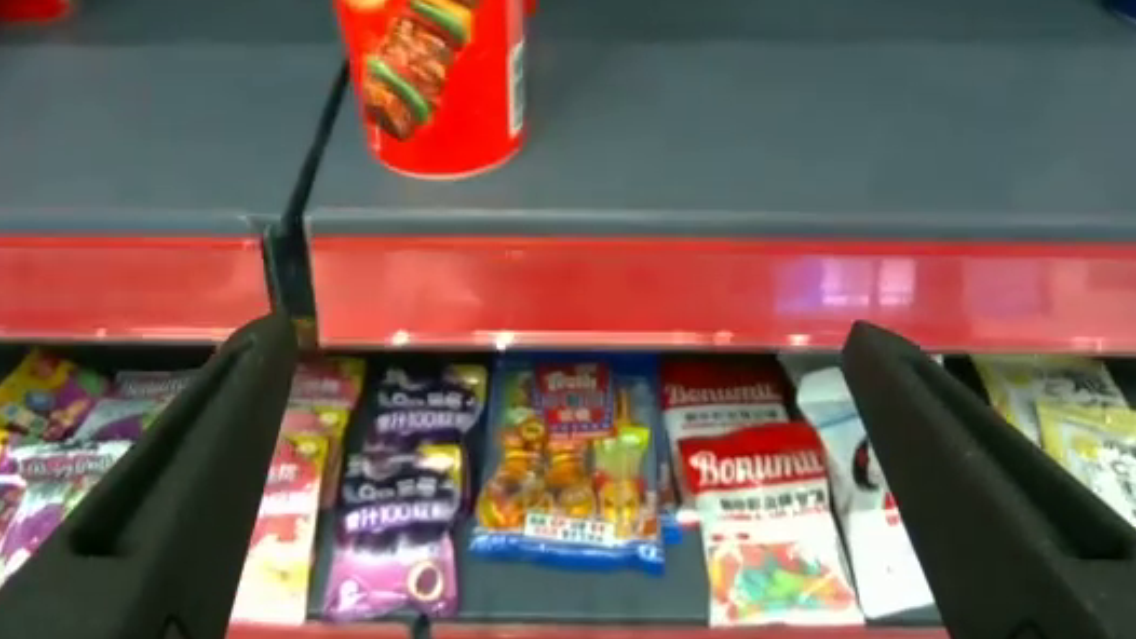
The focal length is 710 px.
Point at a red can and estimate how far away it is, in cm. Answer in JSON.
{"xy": [428, 24], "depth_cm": 22.7}
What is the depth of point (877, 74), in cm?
32.1
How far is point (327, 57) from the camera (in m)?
0.33
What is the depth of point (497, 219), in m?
0.25
